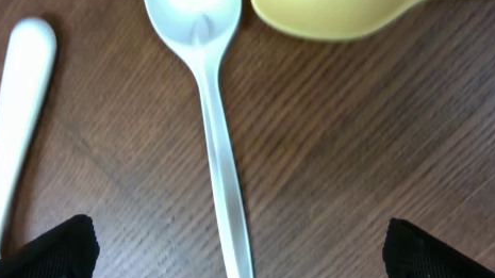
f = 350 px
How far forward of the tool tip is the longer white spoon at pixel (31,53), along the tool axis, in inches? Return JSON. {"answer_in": 2.8}
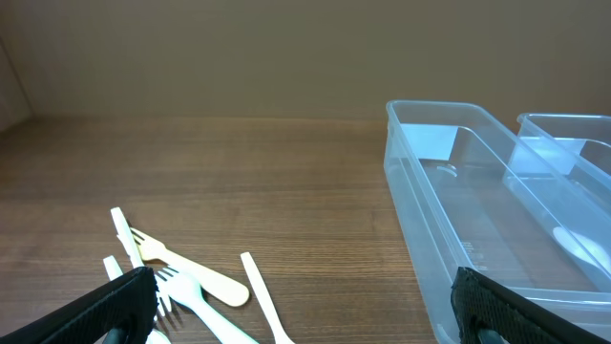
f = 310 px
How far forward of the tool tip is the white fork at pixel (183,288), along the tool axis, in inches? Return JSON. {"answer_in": 4.9}
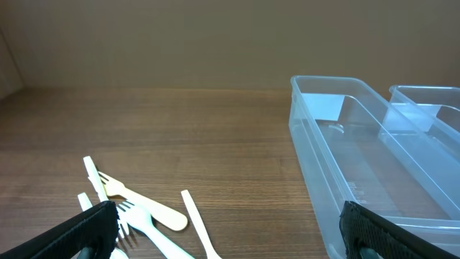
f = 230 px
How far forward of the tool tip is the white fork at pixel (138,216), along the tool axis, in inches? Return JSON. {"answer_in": 4.9}
